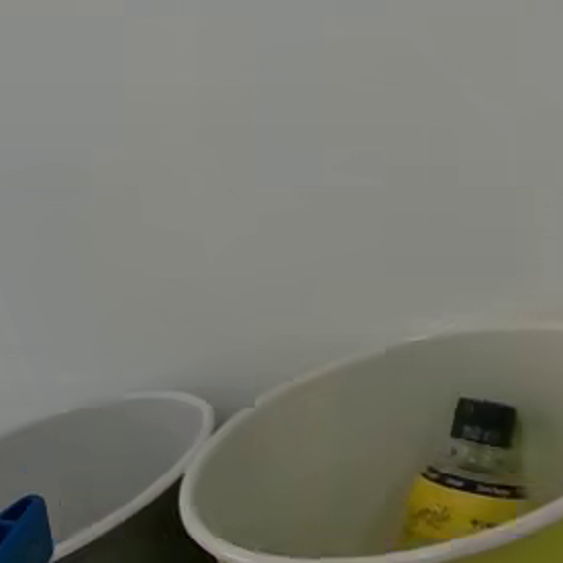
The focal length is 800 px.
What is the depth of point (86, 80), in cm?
44.7
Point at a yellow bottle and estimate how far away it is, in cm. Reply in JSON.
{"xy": [480, 474], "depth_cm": 38.1}
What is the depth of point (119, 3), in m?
0.432
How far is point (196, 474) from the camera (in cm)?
34.6
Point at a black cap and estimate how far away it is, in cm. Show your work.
Location: (470, 421)
Opposite edges: (456, 415), (515, 430)
Apparent span = sqrt((515 - 456)^2 + (430 - 415)^2) = 61 px
Real span: about 2.9 cm
Distance from the camera = focal length * real span / apparent span = 800 * 2.9 / 61 = 38.0 cm
